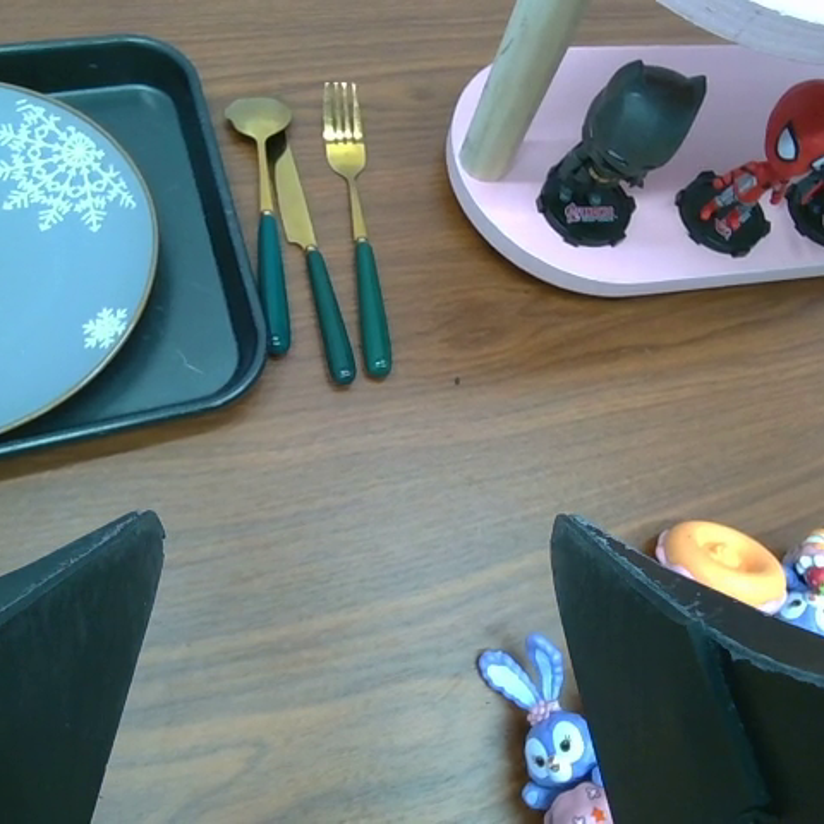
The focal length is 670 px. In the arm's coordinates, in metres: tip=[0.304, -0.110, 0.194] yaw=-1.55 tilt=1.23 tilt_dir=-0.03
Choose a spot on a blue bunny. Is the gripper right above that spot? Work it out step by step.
Blue bunny: at (562, 759)
Where the gripper would land: (317, 615)
Error right in the image ≈ 0.102 m
Error up in the image ≈ -0.061 m
Image right, in the arm's axes = (cos(yaw), sin(yaw)) = (cos(-1.55), sin(-1.55)) = (0.021, -1.000)
Image up, in the arm's axes = (-sin(yaw), cos(yaw)) = (1.000, 0.021)
Move = error right × image right + error up × image up = 0.102 × (0.021, -1.000) + (-0.061) × (1.000, 0.021) = (-0.059, -0.103) m
Goal = tip + move = (0.304, -0.110) + (-0.059, -0.103) = (0.245, -0.213) m
Distance to move = √((-0.059)² + (-0.103)²) = 0.119 m
Lined up (within 0.02 m)? 0.119 ≥ 0.02, so no
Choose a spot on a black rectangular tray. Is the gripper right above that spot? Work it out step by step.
Black rectangular tray: at (193, 356)
Where the gripper would land: (317, 615)
Error right in the image ≈ -0.069 m
Error up in the image ≈ 0.127 m
Image right, in the arm's axes = (cos(yaw), sin(yaw)) = (cos(-1.55), sin(-1.55)) = (0.021, -1.000)
Image up, in the arm's axes = (-sin(yaw), cos(yaw)) = (1.000, 0.021)
Move = error right × image right + error up × image up = -0.069 × (0.021, -1.000) + 0.127 × (1.000, 0.021) = (0.126, 0.072) m
Goal = tip + move = (0.304, -0.110) + (0.126, 0.072) = (0.430, -0.038) m
Distance to move = √(0.126² + 0.072²) = 0.145 m
Lined up (within 0.02 m)? 0.145 ≥ 0.02, so no
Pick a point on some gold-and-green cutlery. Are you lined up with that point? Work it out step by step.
Gold-and-green cutlery: at (344, 138)
Where the gripper would land: (317, 615)
Error right in the image ≈ 0.005 m
Error up in the image ≈ 0.281 m
Image right, in the arm's axes = (cos(yaw), sin(yaw)) = (cos(-1.55), sin(-1.55)) = (0.021, -1.000)
Image up, in the arm's axes = (-sin(yaw), cos(yaw)) = (1.000, 0.021)
Move = error right × image right + error up × image up = 0.005 × (0.021, -1.000) + 0.281 × (1.000, 0.021) = (0.281, 0.001) m
Goal = tip + move = (0.304, -0.110) + (0.281, 0.001) = (0.585, -0.109) m
Distance to move = √(0.281² + 0.001²) = 0.281 m
Lined up (within 0.02 m)? 0.281 ≥ 0.02, so no
